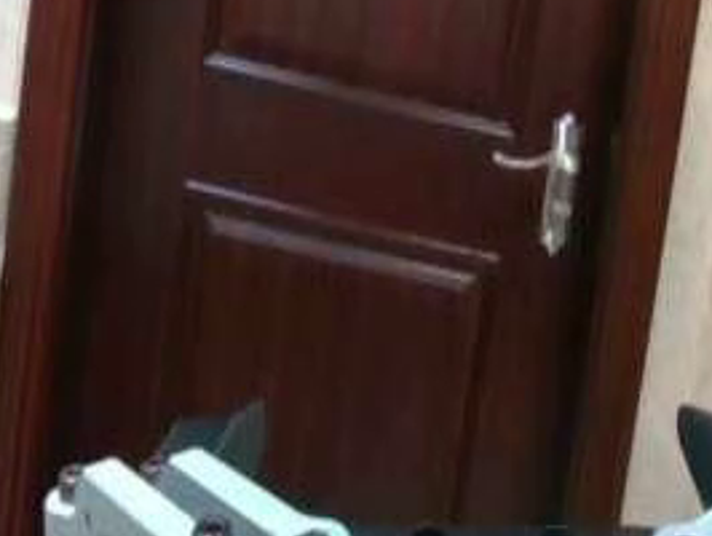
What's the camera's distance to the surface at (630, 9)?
3.6 ft.

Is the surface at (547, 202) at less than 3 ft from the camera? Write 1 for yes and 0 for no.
0

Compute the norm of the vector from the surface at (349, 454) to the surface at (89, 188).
1.4 ft.

